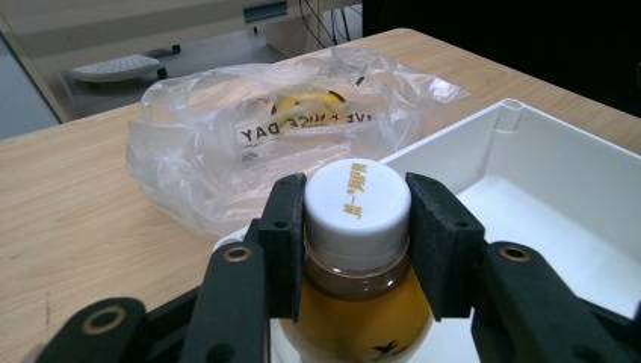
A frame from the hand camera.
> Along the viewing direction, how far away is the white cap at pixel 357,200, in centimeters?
8.9 centimeters
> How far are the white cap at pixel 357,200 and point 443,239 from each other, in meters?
0.025 meters
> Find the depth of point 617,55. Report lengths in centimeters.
103.5 centimeters
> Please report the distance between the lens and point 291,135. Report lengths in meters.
0.228 meters
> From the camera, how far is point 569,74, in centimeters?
117.1 centimeters
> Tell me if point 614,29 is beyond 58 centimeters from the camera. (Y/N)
Y
